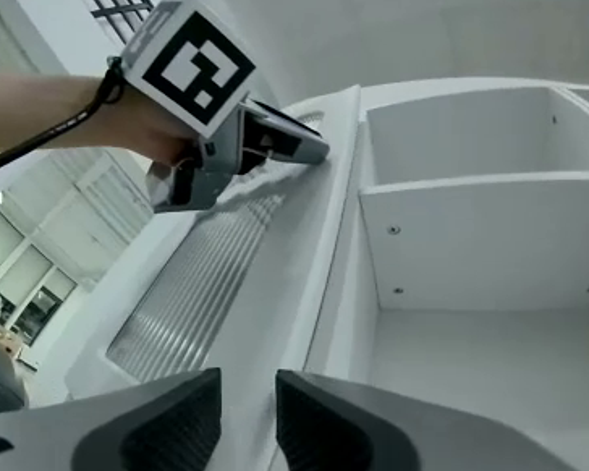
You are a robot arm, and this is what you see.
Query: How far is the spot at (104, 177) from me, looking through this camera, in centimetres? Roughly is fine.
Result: It's roughly 189 centimetres from the lens.
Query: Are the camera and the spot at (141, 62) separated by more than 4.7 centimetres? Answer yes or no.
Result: Yes.
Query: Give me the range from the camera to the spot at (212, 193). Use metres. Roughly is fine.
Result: Depth: 0.22 metres.
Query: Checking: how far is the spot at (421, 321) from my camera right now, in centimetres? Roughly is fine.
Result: Roughly 39 centimetres from the viewpoint.
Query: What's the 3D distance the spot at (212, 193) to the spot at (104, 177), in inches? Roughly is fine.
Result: My estimate is 97 inches.
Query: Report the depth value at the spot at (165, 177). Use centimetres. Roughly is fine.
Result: I'd estimate 21 centimetres.
